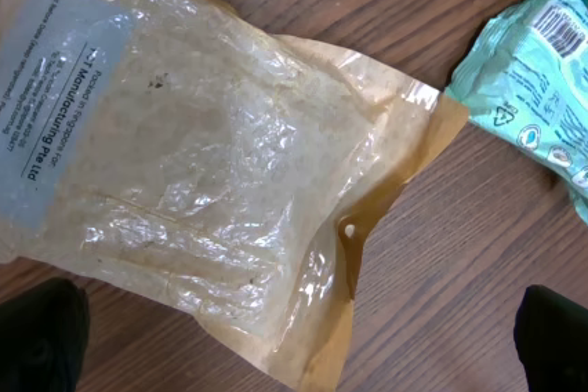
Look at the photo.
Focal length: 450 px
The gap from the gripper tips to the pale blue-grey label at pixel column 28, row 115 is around 10.6 cm.
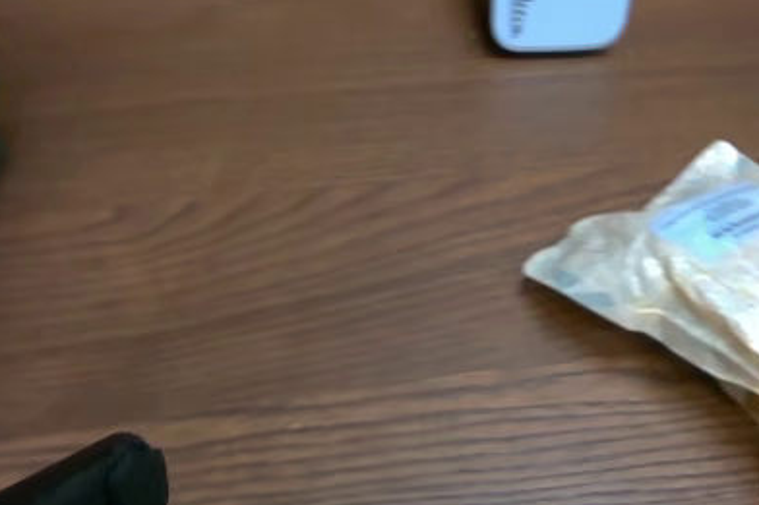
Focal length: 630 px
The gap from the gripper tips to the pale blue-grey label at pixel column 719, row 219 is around 19.8 cm.
